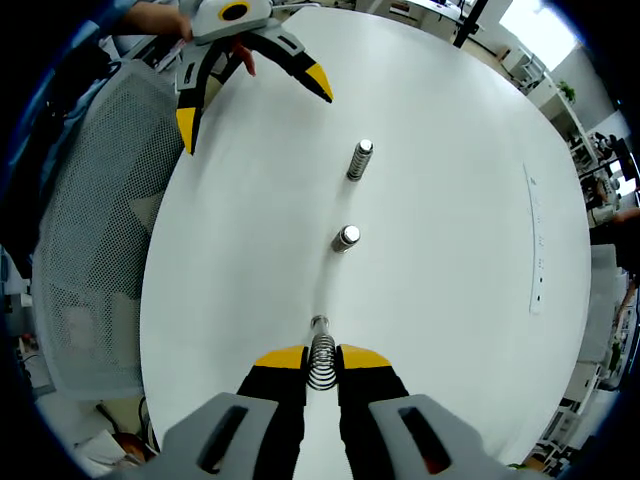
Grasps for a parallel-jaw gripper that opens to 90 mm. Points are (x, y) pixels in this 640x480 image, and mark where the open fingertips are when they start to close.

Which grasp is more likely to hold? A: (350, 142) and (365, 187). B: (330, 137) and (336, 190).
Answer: A

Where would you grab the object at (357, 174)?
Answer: [[340, 156], [375, 171]]

